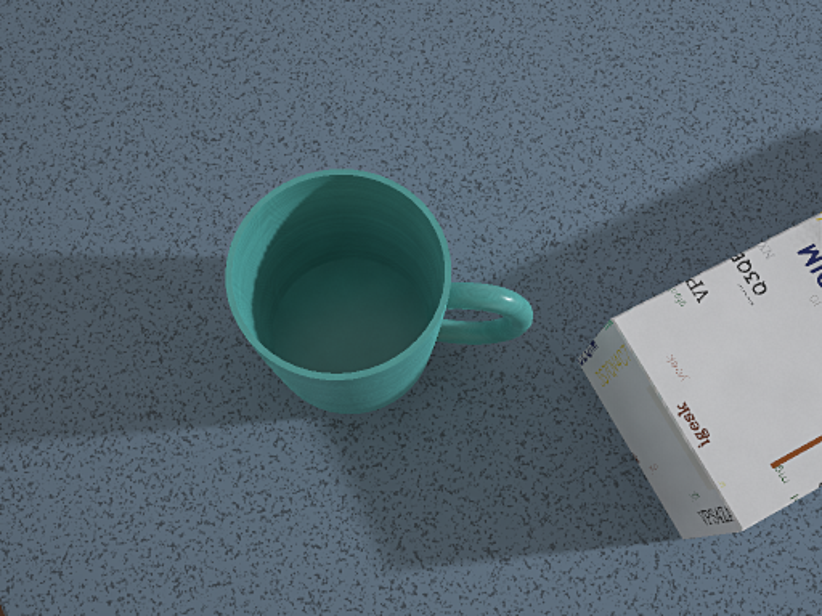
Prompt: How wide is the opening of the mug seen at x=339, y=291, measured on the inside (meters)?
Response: 0.076 m

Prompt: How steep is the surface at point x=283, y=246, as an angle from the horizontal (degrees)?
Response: 87°

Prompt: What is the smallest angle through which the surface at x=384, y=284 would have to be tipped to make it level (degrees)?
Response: 0°

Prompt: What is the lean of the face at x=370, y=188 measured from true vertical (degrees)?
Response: 2°

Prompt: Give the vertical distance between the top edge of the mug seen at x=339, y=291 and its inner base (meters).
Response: 0.075 m

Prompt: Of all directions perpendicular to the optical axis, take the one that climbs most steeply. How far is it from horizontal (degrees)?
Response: 18°

